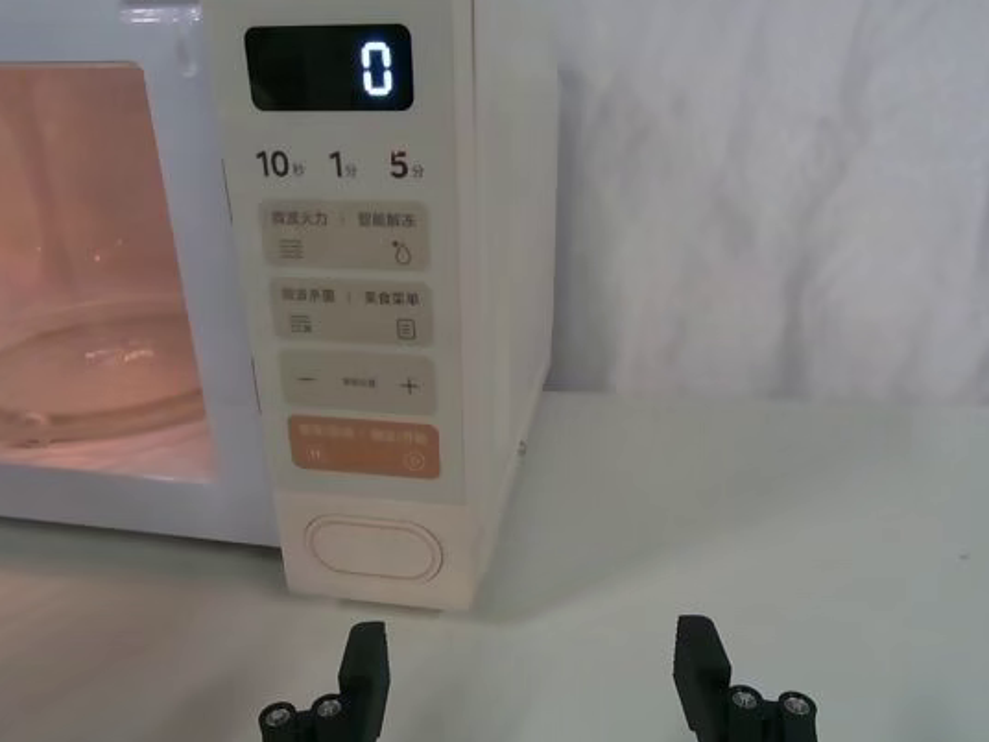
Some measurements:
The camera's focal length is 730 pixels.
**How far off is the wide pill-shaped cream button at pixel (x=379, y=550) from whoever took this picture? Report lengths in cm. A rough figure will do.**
29cm or so.

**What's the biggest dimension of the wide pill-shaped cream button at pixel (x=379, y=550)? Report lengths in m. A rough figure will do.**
I'd put the wide pill-shaped cream button at pixel (x=379, y=550) at 0.06m.

